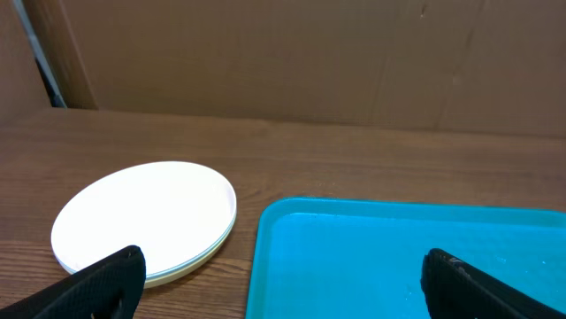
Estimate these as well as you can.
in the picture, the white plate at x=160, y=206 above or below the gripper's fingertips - above
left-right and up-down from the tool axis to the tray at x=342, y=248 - 64 millimetres right and 153 millimetres down
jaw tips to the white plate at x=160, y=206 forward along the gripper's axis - 221 millimetres
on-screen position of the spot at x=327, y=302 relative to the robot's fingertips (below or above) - below
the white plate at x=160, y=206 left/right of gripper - left
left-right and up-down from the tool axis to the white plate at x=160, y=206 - 153 millimetres left and 135 millimetres down
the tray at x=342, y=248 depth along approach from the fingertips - 170 millimetres
